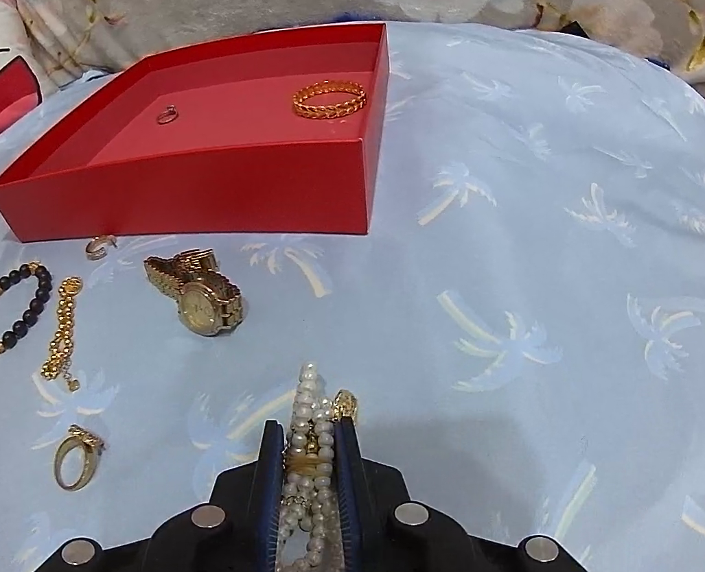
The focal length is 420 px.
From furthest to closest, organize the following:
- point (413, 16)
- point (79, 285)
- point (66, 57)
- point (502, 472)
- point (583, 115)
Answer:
point (66, 57) → point (413, 16) → point (583, 115) → point (79, 285) → point (502, 472)

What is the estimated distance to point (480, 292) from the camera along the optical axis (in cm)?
16.8

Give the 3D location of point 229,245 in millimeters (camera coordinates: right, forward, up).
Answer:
(-59, 201, 21)

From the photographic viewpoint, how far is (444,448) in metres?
0.122

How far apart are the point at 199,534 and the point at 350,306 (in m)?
0.113

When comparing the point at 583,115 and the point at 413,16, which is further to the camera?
the point at 413,16

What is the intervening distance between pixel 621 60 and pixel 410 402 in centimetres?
41.8

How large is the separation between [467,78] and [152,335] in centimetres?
31.7

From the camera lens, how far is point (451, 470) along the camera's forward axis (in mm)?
117

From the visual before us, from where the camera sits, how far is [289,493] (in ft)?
0.354

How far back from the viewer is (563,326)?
153mm

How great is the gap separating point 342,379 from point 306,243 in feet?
0.252

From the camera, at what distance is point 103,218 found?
0.206m

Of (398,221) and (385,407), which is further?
(398,221)

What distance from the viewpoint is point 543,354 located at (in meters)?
0.144

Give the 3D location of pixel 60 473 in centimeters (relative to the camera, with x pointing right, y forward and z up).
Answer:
(-10.5, 11.6, -6.6)

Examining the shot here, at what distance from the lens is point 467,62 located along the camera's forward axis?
1.106ft

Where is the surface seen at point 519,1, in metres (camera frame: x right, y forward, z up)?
(0.205, 0.394, 0.342)

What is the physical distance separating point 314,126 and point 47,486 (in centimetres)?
26.6

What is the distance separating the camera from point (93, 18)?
450 mm

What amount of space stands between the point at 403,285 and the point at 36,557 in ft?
0.578

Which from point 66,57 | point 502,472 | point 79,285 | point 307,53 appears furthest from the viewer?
point 66,57

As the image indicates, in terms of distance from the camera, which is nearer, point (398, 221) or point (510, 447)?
point (510, 447)
